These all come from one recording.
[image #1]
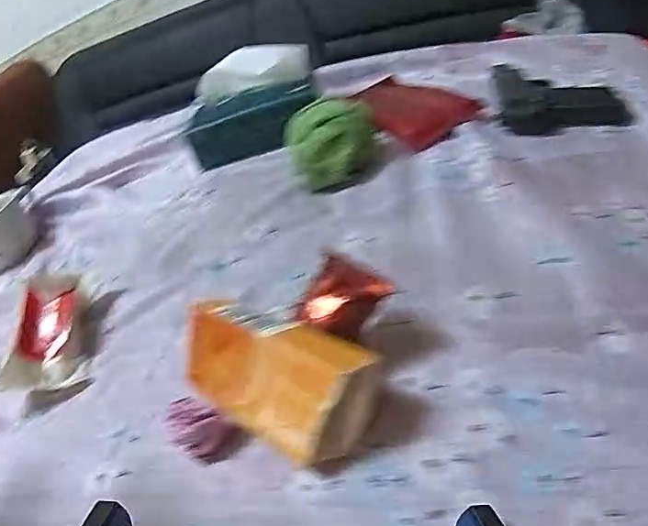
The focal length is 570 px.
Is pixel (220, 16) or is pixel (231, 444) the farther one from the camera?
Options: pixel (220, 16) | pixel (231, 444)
pixel (220, 16)
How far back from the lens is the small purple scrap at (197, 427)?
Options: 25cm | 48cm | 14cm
25cm
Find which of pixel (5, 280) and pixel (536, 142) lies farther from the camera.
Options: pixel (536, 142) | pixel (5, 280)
pixel (5, 280)
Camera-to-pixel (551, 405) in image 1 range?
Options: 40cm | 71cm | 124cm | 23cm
23cm
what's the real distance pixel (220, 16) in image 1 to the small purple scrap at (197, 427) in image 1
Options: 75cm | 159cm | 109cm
159cm
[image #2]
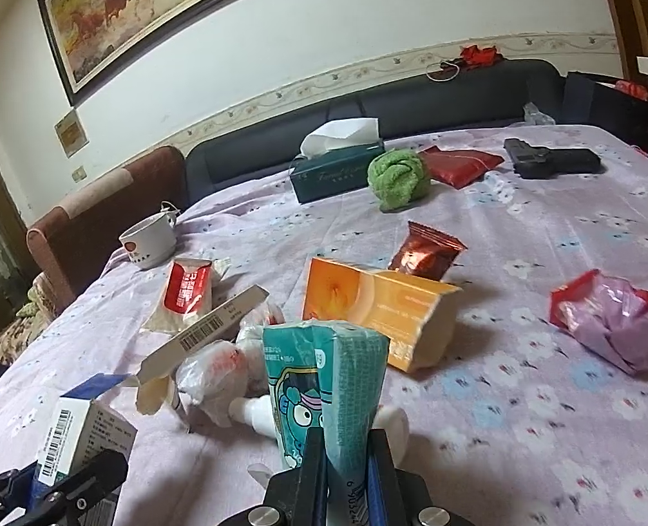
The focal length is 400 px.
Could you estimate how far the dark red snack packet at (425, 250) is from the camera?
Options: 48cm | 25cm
25cm
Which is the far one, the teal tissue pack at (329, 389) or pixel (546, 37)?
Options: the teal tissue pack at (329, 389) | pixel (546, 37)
pixel (546, 37)
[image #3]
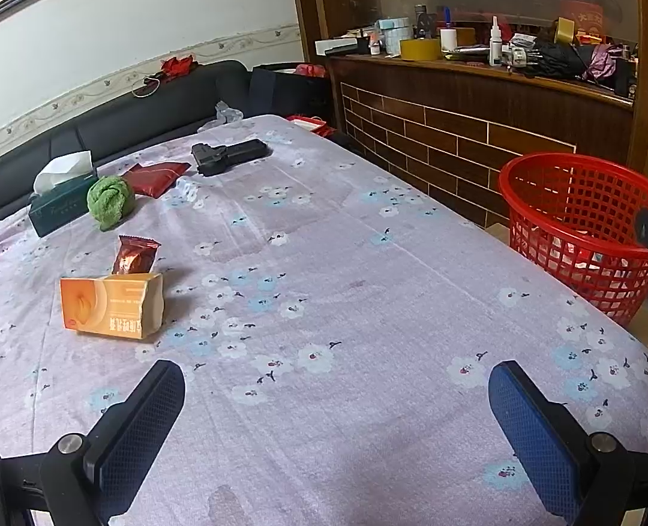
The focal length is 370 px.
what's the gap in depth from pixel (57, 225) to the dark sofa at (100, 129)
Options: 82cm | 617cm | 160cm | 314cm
82cm
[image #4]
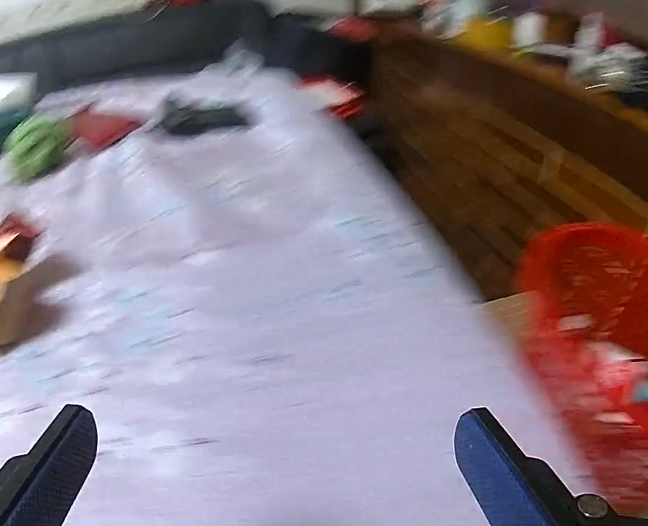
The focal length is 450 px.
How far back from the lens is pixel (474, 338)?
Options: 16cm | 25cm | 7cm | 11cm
25cm
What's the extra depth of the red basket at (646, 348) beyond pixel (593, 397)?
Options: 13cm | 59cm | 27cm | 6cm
13cm
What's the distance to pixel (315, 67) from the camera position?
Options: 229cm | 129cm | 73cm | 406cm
129cm
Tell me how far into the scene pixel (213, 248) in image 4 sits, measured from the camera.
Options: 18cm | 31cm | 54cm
31cm
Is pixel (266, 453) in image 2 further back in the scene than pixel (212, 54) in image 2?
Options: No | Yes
No
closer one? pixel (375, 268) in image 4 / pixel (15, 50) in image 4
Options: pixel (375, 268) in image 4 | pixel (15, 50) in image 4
pixel (375, 268) in image 4
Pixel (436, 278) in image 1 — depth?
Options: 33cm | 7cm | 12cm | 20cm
33cm
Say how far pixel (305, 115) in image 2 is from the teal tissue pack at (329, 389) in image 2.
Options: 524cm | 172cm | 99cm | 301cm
172cm
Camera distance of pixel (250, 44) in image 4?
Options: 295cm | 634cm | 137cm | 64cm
137cm
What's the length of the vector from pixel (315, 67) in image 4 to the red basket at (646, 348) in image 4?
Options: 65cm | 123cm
123cm
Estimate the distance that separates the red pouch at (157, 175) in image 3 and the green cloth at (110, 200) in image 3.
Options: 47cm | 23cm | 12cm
12cm
